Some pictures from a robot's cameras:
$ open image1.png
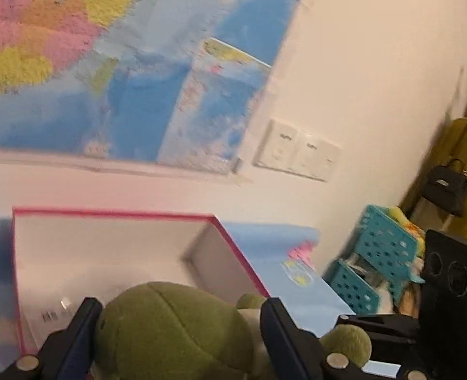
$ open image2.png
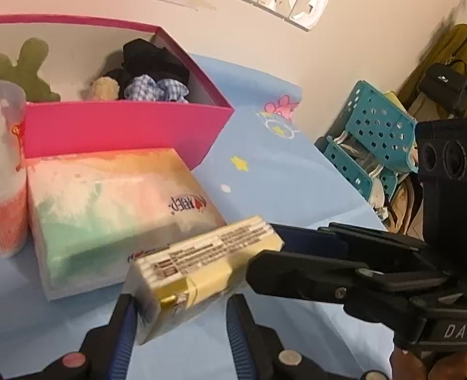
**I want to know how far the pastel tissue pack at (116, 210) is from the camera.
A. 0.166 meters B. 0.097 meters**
A. 0.166 meters

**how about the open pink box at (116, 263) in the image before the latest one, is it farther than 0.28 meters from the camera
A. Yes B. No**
A. Yes

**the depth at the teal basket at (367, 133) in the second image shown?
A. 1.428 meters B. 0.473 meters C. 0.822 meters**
C. 0.822 meters

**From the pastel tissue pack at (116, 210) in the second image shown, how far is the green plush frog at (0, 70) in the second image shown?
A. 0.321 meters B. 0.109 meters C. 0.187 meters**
C. 0.187 meters

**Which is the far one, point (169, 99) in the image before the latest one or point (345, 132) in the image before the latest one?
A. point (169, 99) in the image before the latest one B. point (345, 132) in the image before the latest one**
B. point (345, 132) in the image before the latest one

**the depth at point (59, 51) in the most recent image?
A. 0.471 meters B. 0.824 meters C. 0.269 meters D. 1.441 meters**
C. 0.269 meters

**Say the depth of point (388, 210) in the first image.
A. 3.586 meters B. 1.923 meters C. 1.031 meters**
C. 1.031 meters

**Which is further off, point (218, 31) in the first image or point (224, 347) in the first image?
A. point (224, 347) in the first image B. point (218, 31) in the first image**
B. point (218, 31) in the first image

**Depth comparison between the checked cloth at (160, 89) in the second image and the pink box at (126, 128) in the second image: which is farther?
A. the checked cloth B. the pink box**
A. the checked cloth

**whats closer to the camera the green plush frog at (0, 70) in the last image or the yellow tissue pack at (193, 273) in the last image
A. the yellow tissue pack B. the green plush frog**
A. the yellow tissue pack

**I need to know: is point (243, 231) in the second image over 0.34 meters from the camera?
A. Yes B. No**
B. No

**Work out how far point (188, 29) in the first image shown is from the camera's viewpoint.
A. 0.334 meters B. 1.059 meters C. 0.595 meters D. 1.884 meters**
A. 0.334 meters

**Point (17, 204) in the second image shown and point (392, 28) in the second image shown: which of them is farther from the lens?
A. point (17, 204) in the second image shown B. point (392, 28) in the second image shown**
B. point (392, 28) in the second image shown

